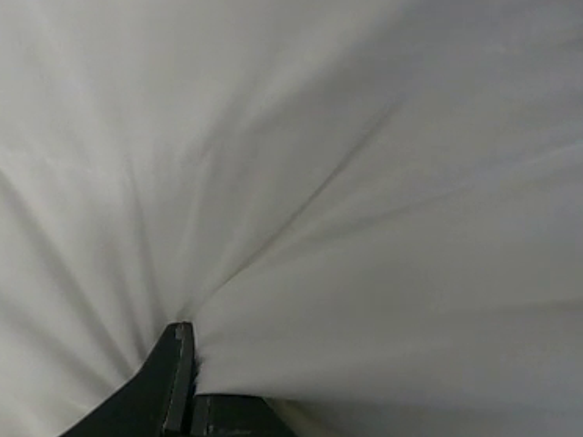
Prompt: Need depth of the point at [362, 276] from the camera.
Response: 17.7 centimetres

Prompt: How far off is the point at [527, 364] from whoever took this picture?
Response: 17.0 centimetres

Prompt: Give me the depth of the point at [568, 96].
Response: 17.7 centimetres

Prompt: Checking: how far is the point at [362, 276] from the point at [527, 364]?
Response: 4.9 centimetres

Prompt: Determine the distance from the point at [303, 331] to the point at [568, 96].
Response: 9.6 centimetres

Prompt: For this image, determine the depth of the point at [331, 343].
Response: 17.2 centimetres

